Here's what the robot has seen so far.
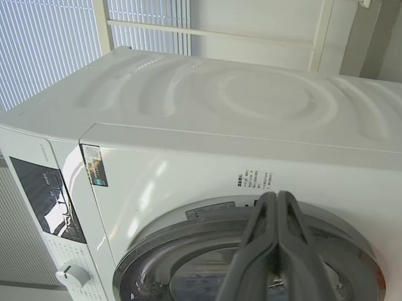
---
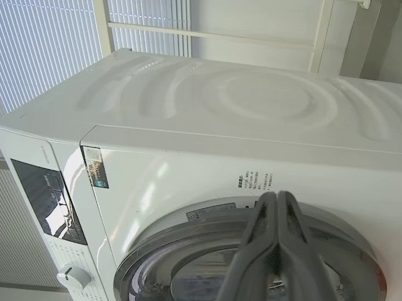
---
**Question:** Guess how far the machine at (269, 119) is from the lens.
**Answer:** 0.486 meters

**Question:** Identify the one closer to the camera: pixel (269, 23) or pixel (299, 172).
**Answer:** pixel (299, 172)

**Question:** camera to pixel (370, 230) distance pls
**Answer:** 0.394 meters

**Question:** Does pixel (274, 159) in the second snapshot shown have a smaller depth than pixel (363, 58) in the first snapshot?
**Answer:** yes

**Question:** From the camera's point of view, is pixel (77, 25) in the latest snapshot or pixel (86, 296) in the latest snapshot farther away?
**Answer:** pixel (77, 25) in the latest snapshot

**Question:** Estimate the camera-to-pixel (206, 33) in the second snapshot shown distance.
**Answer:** 1.220 meters

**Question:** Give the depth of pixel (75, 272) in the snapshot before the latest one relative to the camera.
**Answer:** 0.555 meters

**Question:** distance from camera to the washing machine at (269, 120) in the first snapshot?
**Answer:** 0.478 meters

